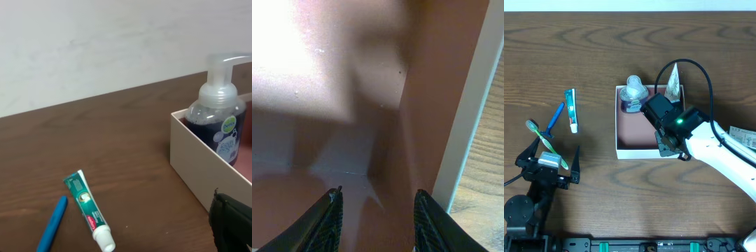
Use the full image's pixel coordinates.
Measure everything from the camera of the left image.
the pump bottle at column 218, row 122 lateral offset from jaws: Right: 144 millimetres
